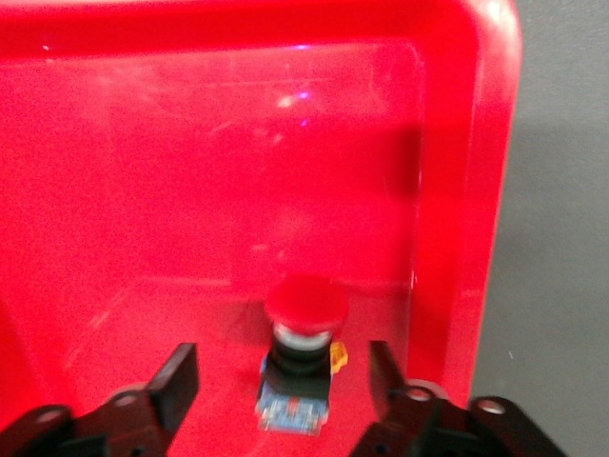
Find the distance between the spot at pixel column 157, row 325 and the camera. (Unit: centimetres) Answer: Roughly 20.3 centimetres.
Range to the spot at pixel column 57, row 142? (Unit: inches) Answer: 6.5 inches, roughly.
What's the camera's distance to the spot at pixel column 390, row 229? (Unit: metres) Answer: I'd estimate 0.178 metres.
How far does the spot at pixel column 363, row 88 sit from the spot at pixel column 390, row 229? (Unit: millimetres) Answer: Best guess: 66 millimetres.
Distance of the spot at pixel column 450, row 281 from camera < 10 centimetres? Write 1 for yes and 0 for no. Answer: 0
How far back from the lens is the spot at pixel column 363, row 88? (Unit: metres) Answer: I'd estimate 0.153 metres.
